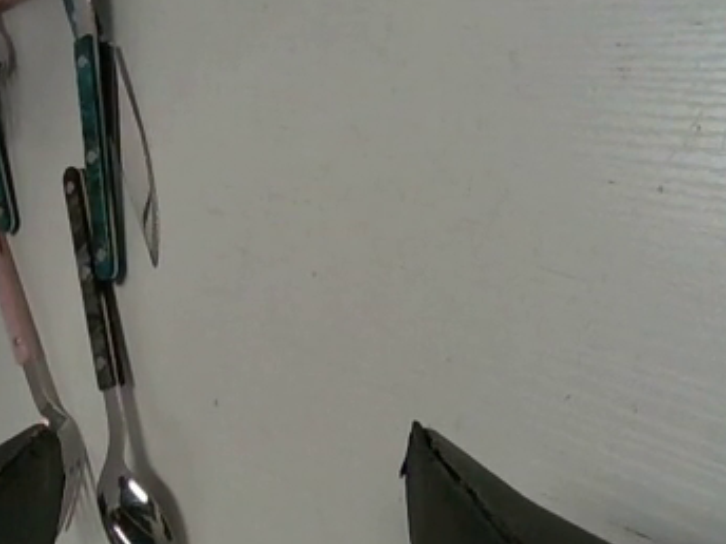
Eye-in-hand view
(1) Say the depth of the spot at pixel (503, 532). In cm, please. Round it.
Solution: 9 centimetres from the camera.
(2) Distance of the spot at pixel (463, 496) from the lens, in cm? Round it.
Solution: Around 11 centimetres.
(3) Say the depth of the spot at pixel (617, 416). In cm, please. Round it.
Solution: Roughly 23 centimetres.
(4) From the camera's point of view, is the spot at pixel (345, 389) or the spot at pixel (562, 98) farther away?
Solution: The spot at pixel (345, 389) sits farther back.
